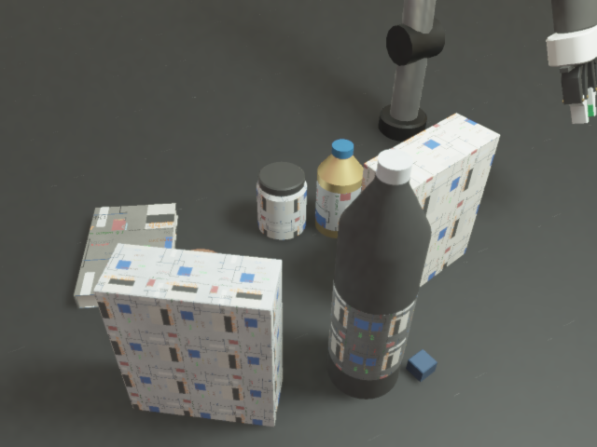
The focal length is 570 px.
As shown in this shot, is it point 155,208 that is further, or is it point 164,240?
point 155,208

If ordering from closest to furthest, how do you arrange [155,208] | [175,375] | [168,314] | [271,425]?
[168,314] < [175,375] < [271,425] < [155,208]

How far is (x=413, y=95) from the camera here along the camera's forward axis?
3.335 feet

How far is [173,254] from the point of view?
1.799ft

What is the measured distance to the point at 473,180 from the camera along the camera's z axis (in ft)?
2.376

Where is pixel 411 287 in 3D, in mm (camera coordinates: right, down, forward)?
(109, 61, 548)

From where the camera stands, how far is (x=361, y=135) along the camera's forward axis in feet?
3.532

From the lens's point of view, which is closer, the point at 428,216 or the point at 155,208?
the point at 428,216

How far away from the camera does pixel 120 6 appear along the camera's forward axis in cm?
152.3

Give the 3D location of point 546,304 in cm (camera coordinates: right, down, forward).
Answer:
(33.6, 11.1, 77.5)

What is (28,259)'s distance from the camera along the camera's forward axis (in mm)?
824

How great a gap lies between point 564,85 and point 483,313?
31.0 cm

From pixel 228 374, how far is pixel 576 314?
482mm

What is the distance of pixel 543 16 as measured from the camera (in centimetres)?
151.4

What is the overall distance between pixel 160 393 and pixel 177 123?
0.616 m

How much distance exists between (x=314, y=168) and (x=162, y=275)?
515 millimetres

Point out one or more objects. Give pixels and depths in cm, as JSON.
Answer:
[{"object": "jar", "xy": [282, 200], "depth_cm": 80.4}, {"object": "block", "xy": [421, 365], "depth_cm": 67.6}, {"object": "box", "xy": [196, 331], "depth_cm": 53.5}, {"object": "bottle", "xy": [377, 280], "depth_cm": 52.8}]

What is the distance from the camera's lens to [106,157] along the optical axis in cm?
101.1
